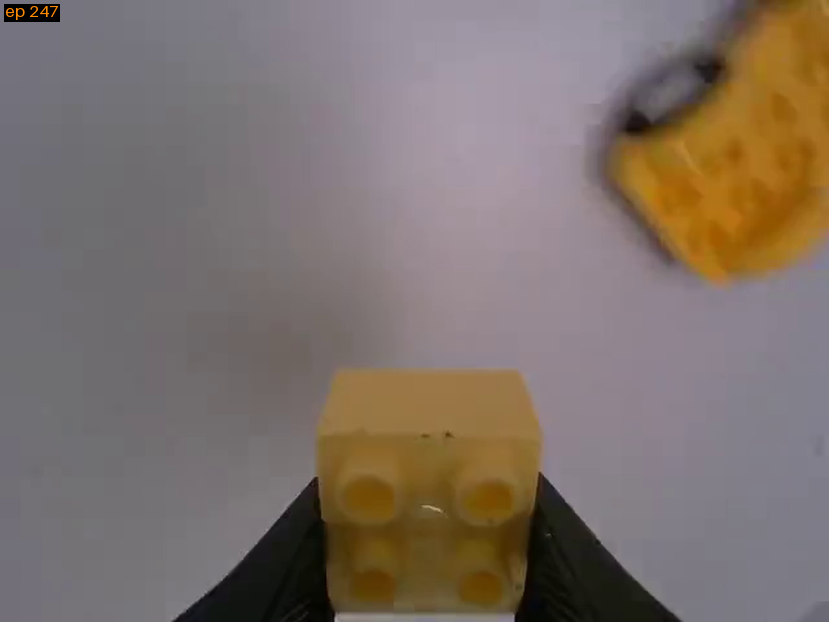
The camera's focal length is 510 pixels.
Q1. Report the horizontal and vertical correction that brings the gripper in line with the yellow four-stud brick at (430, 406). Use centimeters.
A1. Right: 0.0 cm / up: 2.3 cm.

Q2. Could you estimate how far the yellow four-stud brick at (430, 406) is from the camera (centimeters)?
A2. Approximately 8.3 cm.

